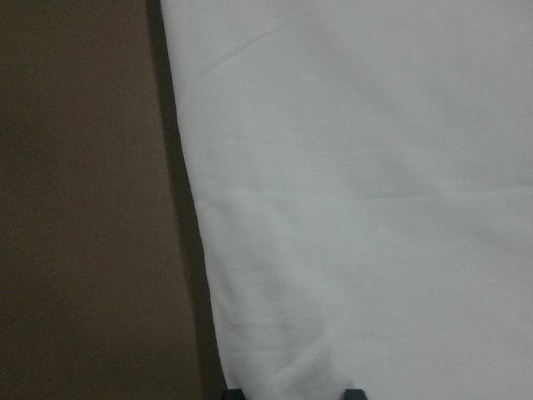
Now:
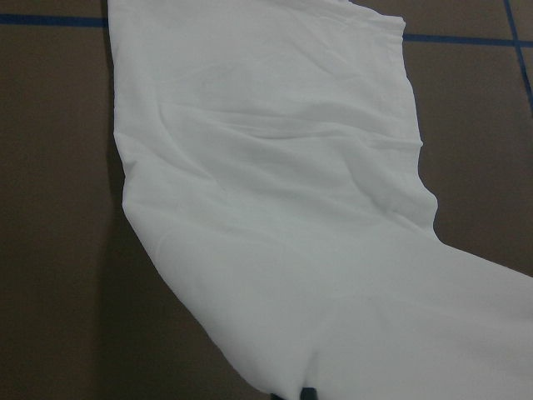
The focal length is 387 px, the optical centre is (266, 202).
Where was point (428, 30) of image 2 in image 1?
out of view
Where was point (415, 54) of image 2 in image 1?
out of view
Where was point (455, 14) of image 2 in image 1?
out of view
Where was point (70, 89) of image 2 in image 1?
[82, 18]
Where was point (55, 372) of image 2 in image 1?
out of view
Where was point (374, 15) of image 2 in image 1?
out of view
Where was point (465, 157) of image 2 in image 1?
out of view
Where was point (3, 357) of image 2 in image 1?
out of view
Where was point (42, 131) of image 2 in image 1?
[25, 93]
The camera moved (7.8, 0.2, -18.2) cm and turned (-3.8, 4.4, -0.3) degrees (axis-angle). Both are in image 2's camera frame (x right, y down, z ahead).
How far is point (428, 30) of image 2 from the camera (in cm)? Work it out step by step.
In image 1: out of view, so can't triangulate
Depth by eye ≈ 50.3 cm
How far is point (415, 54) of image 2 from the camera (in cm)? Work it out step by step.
In image 1: out of view, so can't triangulate
Depth by eye ≈ 48.7 cm
